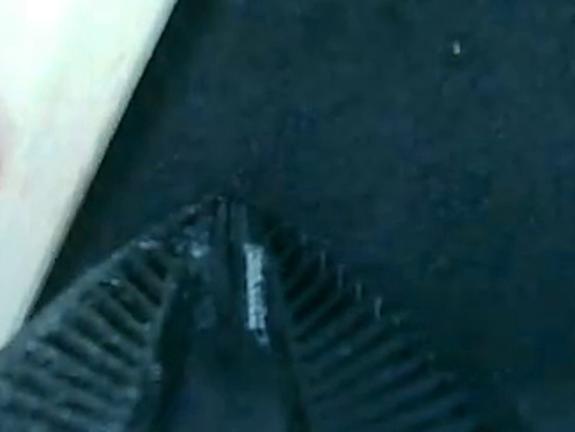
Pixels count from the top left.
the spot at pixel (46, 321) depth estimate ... 0.102 meters
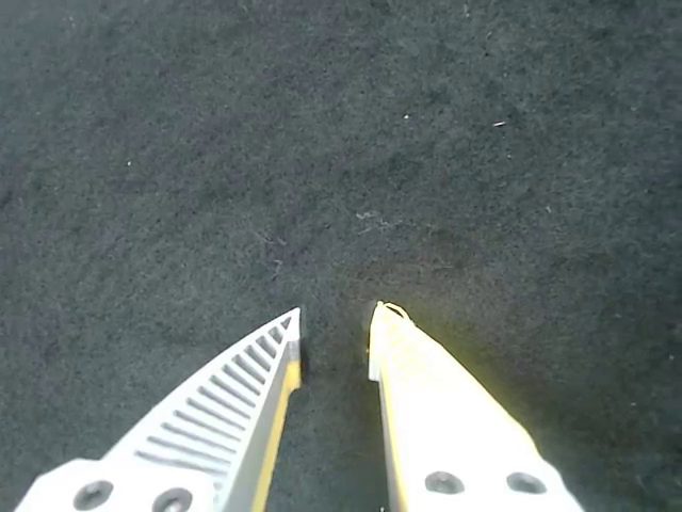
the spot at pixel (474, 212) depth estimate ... 0.144 meters
